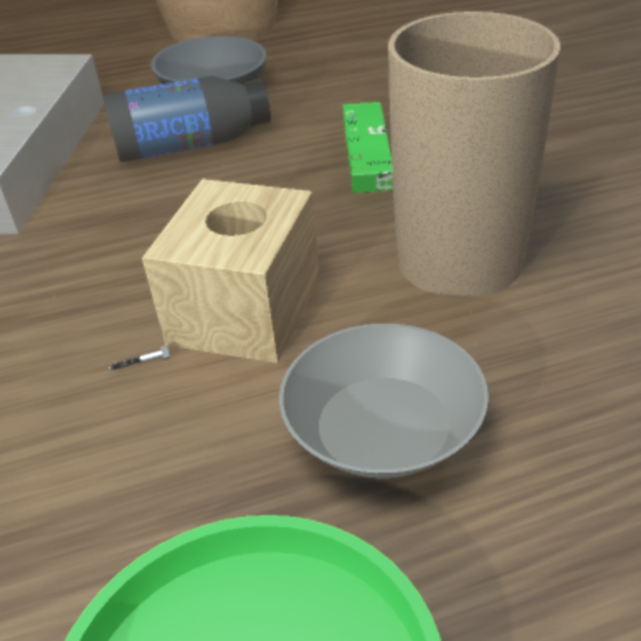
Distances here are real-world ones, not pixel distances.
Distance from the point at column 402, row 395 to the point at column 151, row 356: 13.0 centimetres
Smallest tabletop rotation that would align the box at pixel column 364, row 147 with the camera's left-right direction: 88°
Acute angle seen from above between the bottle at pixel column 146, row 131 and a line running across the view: 17°
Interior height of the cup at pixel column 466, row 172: 12.2 centimetres
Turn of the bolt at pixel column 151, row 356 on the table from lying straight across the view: 19°
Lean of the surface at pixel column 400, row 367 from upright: 38°
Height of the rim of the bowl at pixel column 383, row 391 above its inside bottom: 2.1 centimetres
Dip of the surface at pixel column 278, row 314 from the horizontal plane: 89°
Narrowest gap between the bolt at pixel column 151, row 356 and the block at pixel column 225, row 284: 0.5 centimetres
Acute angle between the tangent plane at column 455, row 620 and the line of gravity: 90°
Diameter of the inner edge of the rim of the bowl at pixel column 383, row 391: 8.8 centimetres
